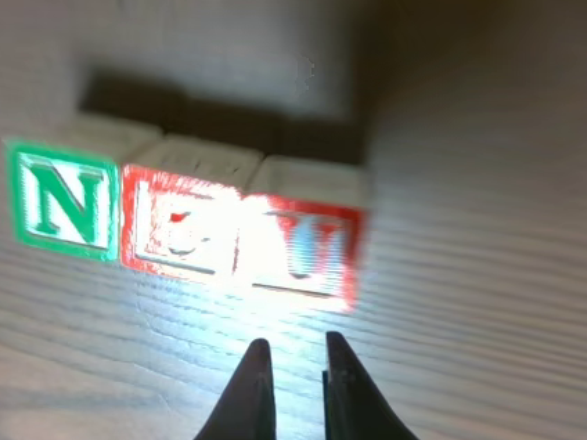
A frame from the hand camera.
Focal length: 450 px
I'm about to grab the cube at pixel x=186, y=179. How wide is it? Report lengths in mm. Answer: 30
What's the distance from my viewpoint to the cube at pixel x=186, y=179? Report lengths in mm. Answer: 109
